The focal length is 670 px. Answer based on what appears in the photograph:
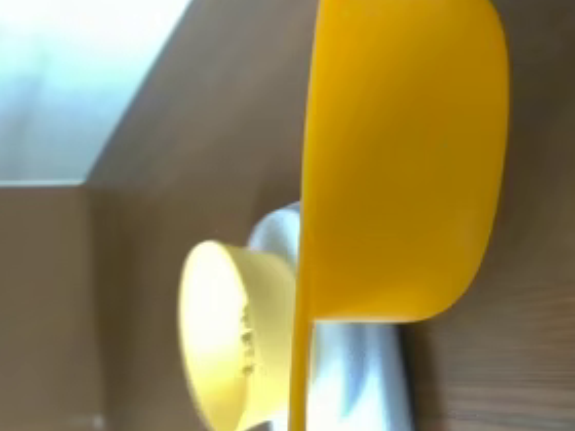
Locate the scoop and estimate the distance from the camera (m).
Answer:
(403, 144), 0.093 m

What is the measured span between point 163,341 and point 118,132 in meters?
0.33

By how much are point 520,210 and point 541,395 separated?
0.08 metres

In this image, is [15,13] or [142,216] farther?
[142,216]

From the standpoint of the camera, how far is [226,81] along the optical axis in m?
0.60

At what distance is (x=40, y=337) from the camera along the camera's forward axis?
111.4 centimetres

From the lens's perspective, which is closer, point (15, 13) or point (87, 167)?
point (15, 13)

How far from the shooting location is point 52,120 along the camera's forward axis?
92.1cm

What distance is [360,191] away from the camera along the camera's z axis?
9.3 cm

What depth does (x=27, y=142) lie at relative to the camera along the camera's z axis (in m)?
1.00

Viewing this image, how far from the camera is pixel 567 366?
0.27 m

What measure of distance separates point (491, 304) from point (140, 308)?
656mm

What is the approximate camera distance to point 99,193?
1.09 meters

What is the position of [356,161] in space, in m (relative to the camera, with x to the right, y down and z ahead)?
(0.010, -0.007, 0.092)

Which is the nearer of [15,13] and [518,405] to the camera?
[518,405]

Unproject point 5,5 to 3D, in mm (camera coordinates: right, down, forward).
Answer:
(-266, -198, 648)

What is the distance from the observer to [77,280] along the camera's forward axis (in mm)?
1161

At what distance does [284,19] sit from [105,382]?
0.80 meters
